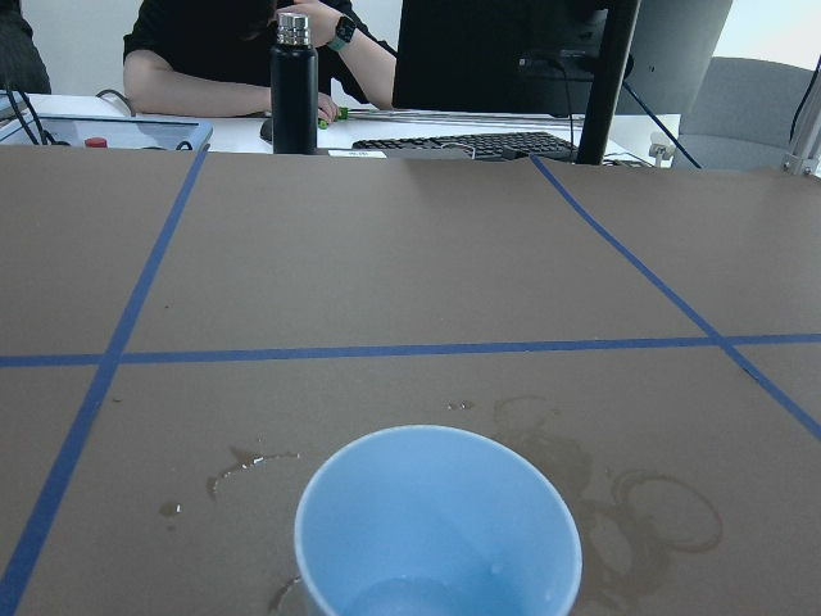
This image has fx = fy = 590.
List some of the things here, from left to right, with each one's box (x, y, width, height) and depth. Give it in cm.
1. black computer mouse: [259, 118, 14, 26]; 107.1 cm
2. black metal bottle: [271, 13, 47, 141]; 87.0 cm
3. light blue cup: [295, 426, 286, 190]; 20.4 cm
4. black wristwatch: [327, 14, 30, 39]; 123.7 cm
5. black keyboard: [353, 132, 223, 28]; 109.8 cm
6. black computer monitor: [394, 0, 337, 117]; 82.4 cm

